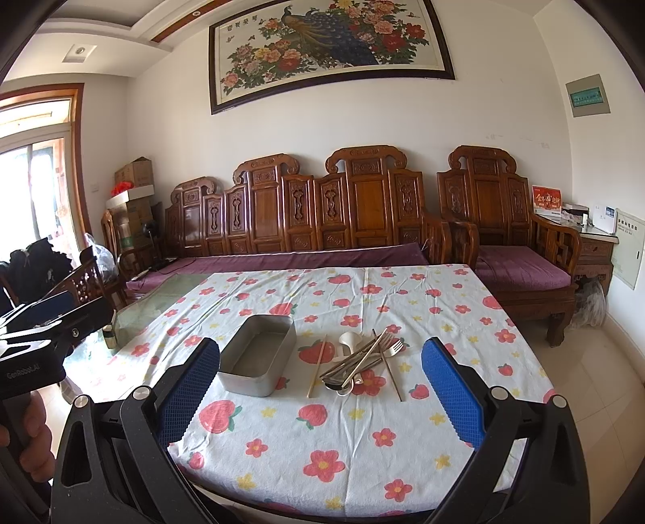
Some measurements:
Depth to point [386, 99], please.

130 cm

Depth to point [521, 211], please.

122 cm

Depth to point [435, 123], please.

128 cm

